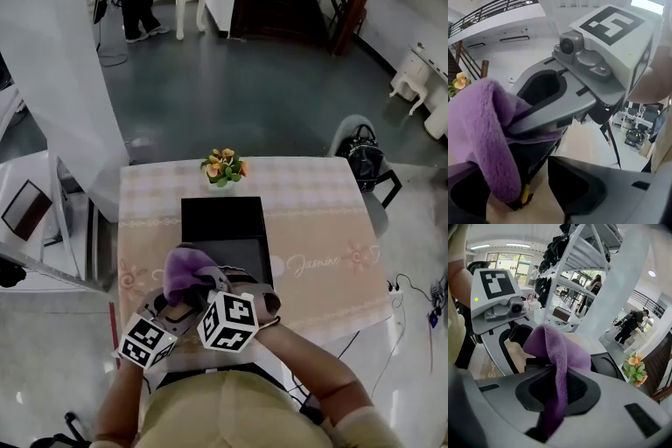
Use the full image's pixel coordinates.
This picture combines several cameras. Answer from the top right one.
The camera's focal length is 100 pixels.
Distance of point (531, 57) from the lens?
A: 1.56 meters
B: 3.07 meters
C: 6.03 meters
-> B
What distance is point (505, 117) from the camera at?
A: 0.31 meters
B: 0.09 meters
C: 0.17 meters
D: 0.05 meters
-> B
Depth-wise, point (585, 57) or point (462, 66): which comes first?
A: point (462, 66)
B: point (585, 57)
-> B
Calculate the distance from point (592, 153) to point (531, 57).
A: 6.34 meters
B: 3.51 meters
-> B
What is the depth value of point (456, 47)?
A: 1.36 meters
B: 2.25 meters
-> B
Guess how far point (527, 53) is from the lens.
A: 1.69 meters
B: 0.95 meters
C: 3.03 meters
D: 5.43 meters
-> C
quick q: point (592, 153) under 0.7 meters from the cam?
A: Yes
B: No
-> A
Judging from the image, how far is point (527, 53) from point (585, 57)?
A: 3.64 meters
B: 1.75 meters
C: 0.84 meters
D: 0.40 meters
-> A
